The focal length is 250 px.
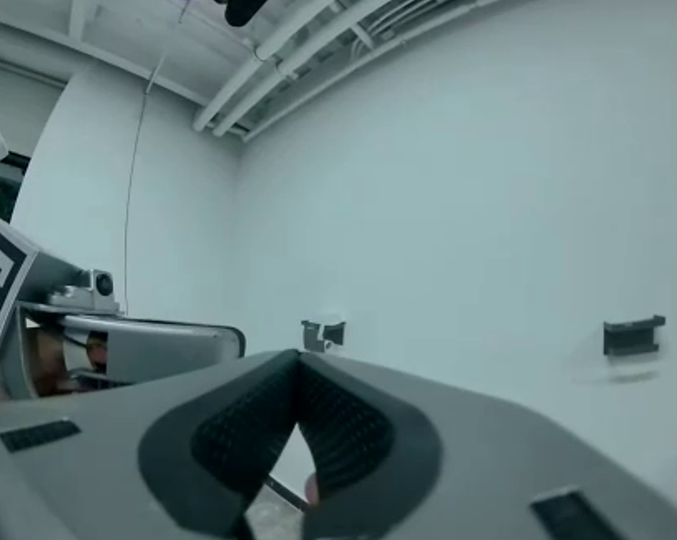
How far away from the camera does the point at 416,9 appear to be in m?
0.854

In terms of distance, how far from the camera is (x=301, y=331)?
1.313 meters

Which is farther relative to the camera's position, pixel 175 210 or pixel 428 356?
pixel 175 210

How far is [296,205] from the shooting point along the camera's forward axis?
1453mm

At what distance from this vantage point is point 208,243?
177.5cm

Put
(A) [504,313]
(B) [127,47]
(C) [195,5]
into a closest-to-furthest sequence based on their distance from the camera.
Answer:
(A) [504,313], (C) [195,5], (B) [127,47]

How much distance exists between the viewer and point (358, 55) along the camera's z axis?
1.148 meters

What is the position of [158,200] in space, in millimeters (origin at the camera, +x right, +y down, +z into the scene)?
(-1292, -472, 1471)

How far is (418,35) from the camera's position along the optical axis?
98.3cm

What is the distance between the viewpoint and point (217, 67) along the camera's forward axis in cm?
137.3

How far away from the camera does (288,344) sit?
1.362 meters

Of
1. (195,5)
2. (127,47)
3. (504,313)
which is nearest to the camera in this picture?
(504,313)

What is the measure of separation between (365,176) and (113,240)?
5.333 ft

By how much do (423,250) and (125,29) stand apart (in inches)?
94.08

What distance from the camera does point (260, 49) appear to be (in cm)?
99.6

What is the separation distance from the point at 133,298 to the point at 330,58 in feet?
7.098

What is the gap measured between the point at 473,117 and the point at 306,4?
3.046 feet

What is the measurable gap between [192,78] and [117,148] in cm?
84.4

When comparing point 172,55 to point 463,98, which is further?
point 172,55

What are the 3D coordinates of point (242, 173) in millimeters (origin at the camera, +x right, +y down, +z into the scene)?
(-845, -843, 1981)

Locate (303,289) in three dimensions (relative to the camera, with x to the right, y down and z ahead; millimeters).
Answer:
(-184, 109, 1336)

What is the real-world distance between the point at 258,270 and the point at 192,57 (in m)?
1.709

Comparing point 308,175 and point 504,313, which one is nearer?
point 504,313
